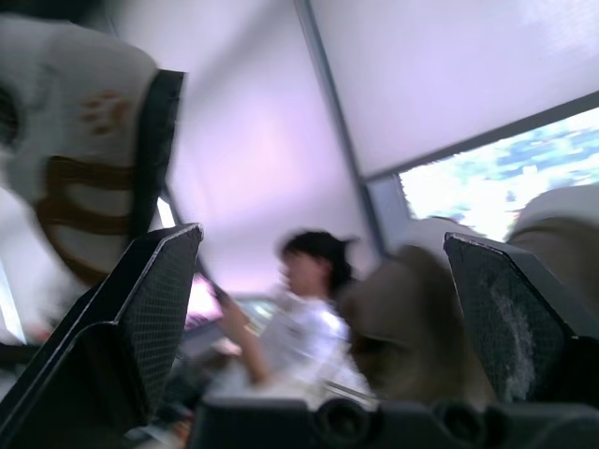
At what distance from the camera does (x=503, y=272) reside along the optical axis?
0.078m

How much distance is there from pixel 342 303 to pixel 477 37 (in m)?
1.008

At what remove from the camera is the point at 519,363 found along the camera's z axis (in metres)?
0.072

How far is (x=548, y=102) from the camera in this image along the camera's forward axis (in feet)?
3.003

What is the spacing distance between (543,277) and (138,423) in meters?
0.086

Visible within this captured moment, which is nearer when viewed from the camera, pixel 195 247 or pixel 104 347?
pixel 104 347

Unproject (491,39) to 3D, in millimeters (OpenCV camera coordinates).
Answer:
(510, -485, 955)

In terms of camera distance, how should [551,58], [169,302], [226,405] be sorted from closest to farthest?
[226,405], [169,302], [551,58]

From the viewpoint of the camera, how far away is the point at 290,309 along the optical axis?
1079mm

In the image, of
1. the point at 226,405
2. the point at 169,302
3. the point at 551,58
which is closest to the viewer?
the point at 226,405

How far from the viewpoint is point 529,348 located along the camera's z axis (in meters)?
0.069

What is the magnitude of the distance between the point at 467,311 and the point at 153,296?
3.06 inches

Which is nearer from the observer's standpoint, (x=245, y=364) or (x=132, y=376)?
(x=132, y=376)

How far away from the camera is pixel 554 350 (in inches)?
2.47

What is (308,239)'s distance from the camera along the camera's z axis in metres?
1.103

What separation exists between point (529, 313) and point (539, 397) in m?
0.016

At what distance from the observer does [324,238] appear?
109.7 cm

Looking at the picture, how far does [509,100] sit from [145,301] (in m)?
1.134

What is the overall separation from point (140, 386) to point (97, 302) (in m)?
0.018

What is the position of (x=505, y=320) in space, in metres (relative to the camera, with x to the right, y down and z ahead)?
(0.044, 0.021, 0.077)

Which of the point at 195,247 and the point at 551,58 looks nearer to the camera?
the point at 195,247

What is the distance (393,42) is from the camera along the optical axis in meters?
1.132

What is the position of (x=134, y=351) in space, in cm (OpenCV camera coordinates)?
(-3.0, 2.3, 6.5)
